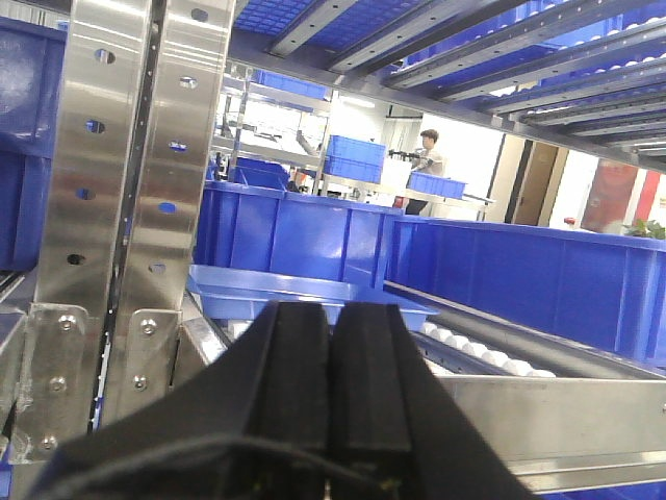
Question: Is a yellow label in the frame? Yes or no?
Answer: No.

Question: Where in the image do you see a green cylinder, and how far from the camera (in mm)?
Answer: I don't see any green cylinder in this image.

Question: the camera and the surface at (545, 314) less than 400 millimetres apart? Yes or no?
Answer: No.

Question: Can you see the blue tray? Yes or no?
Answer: Yes.

